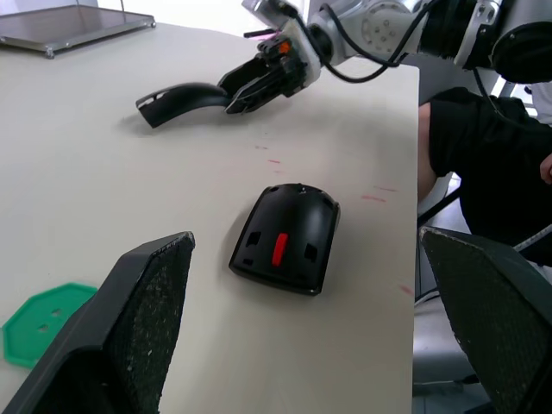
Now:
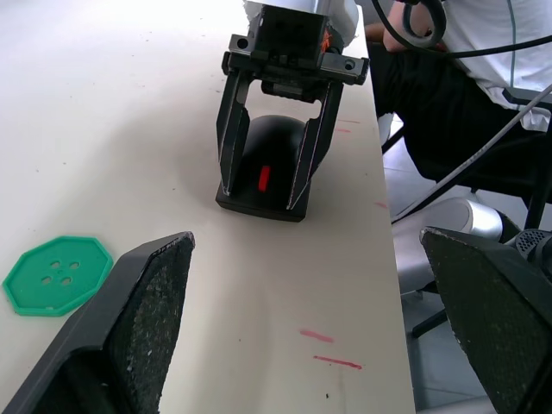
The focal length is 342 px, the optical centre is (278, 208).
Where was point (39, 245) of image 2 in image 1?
[49, 289]
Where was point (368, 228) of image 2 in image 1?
[390, 314]
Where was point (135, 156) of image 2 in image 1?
[162, 206]
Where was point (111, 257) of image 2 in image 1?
hidden
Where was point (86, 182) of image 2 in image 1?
[110, 228]
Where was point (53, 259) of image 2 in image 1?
[56, 306]
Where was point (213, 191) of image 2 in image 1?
[229, 251]
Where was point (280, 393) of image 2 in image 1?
out of view
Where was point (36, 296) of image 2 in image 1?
[29, 345]
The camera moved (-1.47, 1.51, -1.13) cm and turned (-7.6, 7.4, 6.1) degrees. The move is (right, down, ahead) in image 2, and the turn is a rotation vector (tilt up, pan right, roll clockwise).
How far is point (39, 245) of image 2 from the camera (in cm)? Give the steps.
Same point in image 1: (49, 289)
Lens distortion: small
With the camera's turn undone = (49, 289) rotated by (7.6, -7.4, -6.1) degrees = (-5, 276)
Disparity in x = -5 - 39 = -44 px
Pixels from centre = -5 - 278 = -283 px
Depth = (focal length * move right - pixels from centre * move ahead) / disparity = (342 * (-1.47) - (-283) * (-1.13)) / (-44) = (-502.74 - 319.79) / (-44) = -822.53 / (-44) = 18.7 cm
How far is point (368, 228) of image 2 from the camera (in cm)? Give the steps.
Same point in image 1: (390, 314)
Lens distortion: small
With the camera's turn undone = (390, 314) rotated by (7.6, -7.4, -6.1) degrees = (348, 254)
Disparity in y = 254 - 228 = 26 px
Pixels from centre = 254 - 208 = 46 px
Depth = (focal length * move down - pixels from centre * move ahead) / disparity = (342 * 1.51 - 46 * (-1.13)) / 26 = (516.42 - (-51.98)) / 26 = 568.4 / 26 = 21.9 cm
